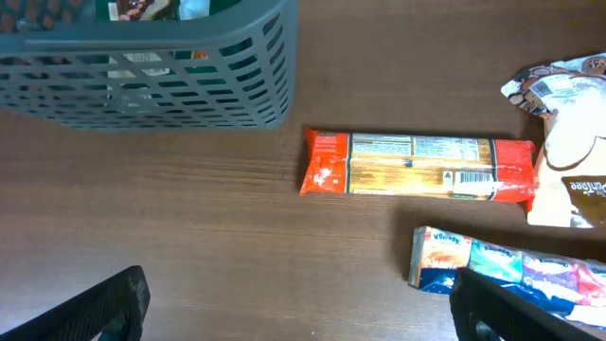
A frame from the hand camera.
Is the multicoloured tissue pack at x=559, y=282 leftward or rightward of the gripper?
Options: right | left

right

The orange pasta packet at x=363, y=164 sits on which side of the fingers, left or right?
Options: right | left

right

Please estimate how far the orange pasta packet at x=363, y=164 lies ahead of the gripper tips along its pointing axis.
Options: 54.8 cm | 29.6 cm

29.6 cm

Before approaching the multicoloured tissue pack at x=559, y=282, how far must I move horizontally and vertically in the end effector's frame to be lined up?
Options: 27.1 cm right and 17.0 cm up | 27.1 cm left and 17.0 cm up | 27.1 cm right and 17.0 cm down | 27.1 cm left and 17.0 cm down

27.1 cm right and 17.0 cm down

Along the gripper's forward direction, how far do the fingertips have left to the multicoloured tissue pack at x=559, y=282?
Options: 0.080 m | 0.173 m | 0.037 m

0.173 m

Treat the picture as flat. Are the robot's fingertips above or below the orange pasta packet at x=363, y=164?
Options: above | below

below

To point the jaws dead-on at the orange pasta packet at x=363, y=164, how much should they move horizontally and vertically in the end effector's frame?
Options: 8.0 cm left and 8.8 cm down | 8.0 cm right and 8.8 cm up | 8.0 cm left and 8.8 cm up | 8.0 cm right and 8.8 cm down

8.0 cm right and 8.8 cm down

